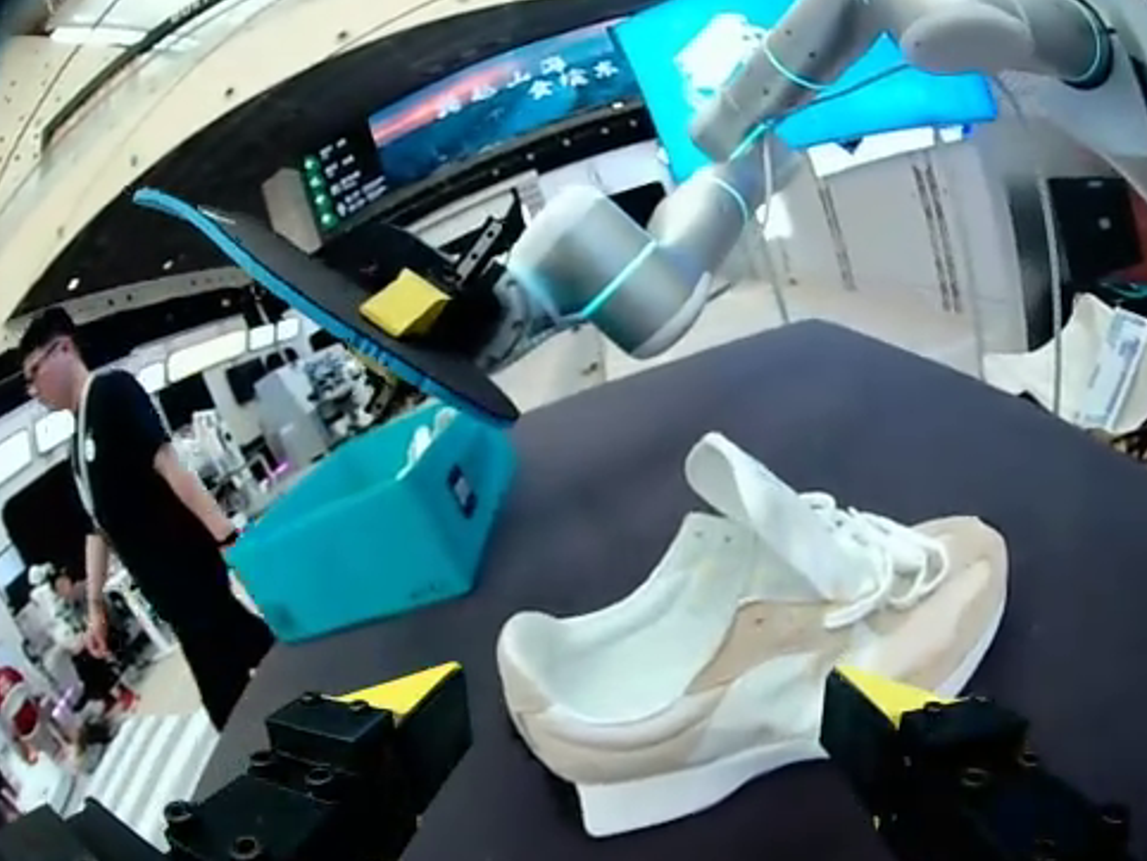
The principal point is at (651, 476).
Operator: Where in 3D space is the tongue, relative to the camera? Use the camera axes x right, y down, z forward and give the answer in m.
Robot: (0.033, 0.004, 0.172)
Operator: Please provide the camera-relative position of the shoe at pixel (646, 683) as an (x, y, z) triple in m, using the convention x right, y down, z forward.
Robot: (-0.001, 0.095, 0.226)
